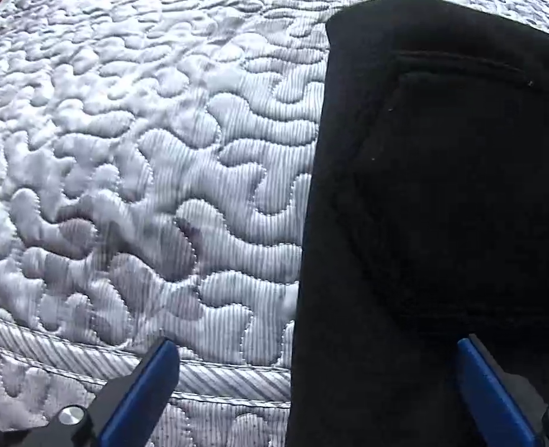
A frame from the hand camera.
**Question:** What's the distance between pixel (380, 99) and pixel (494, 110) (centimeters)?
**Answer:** approx 4.2 cm

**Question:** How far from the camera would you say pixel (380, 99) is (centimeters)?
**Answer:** It's 11.3 cm away.

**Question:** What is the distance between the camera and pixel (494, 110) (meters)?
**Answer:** It's 0.106 m away.

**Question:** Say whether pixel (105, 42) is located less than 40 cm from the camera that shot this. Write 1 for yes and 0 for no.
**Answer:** 1

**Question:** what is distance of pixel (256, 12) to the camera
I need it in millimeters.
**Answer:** It's 232 mm away.

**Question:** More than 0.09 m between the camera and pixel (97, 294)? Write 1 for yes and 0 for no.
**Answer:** 1

